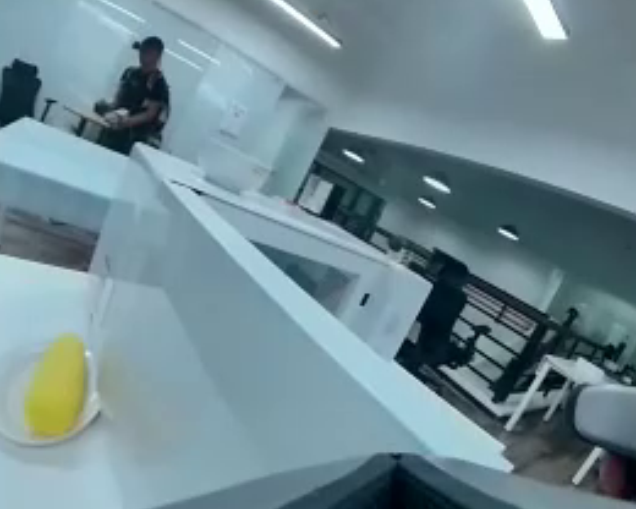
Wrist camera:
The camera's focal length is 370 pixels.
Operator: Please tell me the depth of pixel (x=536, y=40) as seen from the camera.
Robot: approximately 2.96 m
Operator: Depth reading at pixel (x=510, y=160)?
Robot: approximately 3.32 m
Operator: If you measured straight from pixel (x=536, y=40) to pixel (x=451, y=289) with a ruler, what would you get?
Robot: approximately 2.83 m
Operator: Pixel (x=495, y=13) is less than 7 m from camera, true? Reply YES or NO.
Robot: YES
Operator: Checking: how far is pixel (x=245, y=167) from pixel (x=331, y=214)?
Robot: approximately 3.80 m
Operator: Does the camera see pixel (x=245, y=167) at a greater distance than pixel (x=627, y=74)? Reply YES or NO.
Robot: NO
